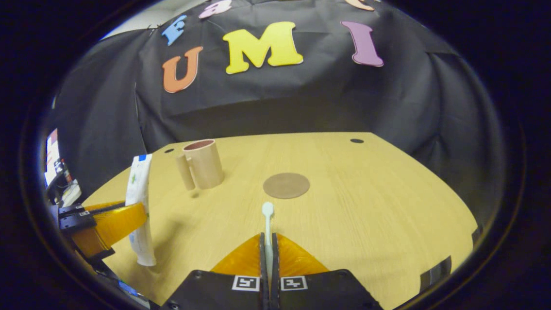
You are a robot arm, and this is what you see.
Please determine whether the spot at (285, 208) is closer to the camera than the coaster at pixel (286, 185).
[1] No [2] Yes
[2]
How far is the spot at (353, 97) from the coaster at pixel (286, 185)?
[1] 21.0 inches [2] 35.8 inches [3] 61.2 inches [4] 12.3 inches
[1]
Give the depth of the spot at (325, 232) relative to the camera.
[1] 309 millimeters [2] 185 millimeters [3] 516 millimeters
[2]
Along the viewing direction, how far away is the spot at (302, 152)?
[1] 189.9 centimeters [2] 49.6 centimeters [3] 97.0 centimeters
[2]
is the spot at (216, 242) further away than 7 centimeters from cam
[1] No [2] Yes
[2]
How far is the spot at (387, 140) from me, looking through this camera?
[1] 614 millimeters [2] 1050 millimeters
[1]
